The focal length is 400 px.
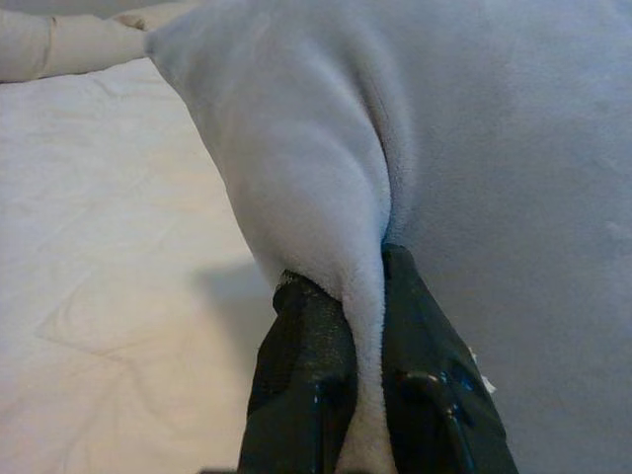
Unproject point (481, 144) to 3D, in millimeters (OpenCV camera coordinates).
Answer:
(42, -24, 103)

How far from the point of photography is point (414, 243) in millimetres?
101

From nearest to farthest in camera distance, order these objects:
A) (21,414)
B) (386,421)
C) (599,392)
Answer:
(386,421)
(599,392)
(21,414)

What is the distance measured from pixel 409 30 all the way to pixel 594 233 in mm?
70

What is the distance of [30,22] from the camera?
0.894 metres

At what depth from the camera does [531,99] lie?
0.103 m

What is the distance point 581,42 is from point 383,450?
0.116 meters

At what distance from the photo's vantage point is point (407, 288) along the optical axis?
0.228ft

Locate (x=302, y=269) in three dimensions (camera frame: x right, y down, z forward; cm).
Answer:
(-0.3, 0.6, 7.7)

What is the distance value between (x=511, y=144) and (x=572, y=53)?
0.033 meters

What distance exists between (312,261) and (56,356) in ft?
1.033

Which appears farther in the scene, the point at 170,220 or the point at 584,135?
the point at 170,220

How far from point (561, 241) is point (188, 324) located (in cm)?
29.5

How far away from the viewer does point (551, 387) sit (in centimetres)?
9.0

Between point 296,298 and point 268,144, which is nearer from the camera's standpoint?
point 296,298

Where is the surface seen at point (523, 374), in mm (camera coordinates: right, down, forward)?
(47, 31, 92)

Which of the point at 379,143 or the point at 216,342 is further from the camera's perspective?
the point at 216,342

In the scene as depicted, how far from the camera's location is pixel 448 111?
0.341 ft

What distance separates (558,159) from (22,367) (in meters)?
0.362

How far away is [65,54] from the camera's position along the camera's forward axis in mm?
924

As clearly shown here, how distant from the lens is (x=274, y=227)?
0.284 ft

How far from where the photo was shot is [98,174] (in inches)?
21.52

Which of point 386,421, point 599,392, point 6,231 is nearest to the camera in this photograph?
point 386,421
